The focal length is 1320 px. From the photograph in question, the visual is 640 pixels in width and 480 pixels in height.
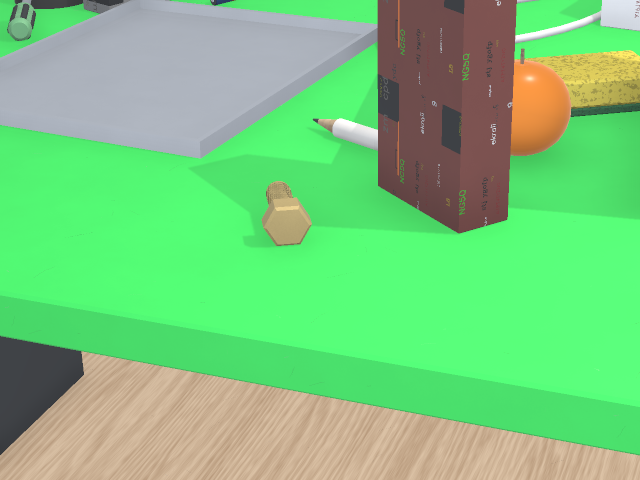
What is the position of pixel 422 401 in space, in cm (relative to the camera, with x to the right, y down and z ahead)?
(5.1, 8.1, 66.2)

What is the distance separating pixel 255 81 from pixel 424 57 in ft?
0.975

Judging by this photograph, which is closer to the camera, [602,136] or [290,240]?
[290,240]

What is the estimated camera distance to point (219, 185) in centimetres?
86.7

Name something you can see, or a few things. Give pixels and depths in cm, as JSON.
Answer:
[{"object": "screwdriver", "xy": [22, 21], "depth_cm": 116.8}]

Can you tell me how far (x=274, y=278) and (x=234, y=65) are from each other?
15.26 inches

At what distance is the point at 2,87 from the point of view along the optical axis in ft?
3.450

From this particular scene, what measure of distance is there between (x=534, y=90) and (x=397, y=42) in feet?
0.384

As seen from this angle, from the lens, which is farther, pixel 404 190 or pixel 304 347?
pixel 404 190

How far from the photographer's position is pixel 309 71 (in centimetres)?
104.2

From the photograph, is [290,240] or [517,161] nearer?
[290,240]

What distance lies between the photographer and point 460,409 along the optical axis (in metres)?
0.656

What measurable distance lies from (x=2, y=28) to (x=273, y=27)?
0.252 metres

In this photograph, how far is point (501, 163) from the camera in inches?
31.01

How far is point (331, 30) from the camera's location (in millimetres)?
1176

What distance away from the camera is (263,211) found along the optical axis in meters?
0.827

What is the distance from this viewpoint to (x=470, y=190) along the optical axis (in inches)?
30.81

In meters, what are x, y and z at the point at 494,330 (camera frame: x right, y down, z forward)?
(0.090, 0.047, 0.684)
